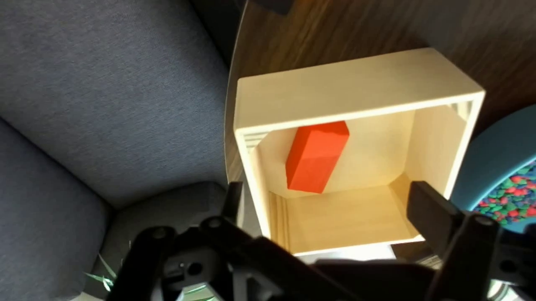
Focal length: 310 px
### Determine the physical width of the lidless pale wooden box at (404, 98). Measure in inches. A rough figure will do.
5 inches

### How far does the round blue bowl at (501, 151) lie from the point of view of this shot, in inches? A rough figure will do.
8 inches

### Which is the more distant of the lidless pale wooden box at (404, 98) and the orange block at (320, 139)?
the orange block

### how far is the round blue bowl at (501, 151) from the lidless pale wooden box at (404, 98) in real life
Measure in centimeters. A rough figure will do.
10 centimeters

